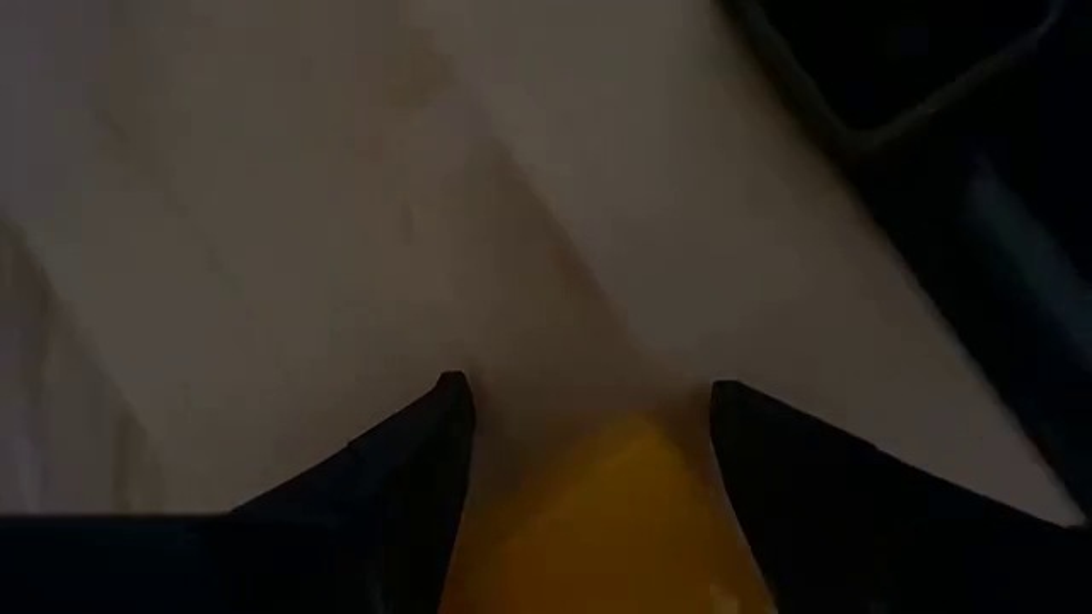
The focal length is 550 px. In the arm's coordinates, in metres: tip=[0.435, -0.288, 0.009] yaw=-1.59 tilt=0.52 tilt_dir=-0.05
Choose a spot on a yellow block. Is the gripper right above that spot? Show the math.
Yellow block: at (596, 510)
Spot straight below the gripper: (601, 408)
Gap right in the picture ≈ -0.002 m
Gap up in the picture ≈ -0.019 m
Picture right, in the arm's axes = (cos(yaw), sin(yaw)) = (cos(-1.59), sin(-1.59)) = (-0.019, -1.000)
Picture up, in the arm's axes = (-sin(yaw), cos(yaw)) = (1.000, -0.019)
Move = gap right × picture right + gap up × picture up = -0.002 × (-0.019, -1.000) + (-0.019) × (1.000, -0.019) = (-0.019, 0.002) m
Target = tip + move = (0.435, -0.288) + (-0.019, 0.002) = (0.416, -0.286) m
Length of the move = √((-0.019)² + 0.002²) = 0.019 m
Lined up (within 0.02 m)? 0.019 < 0.02, so yes
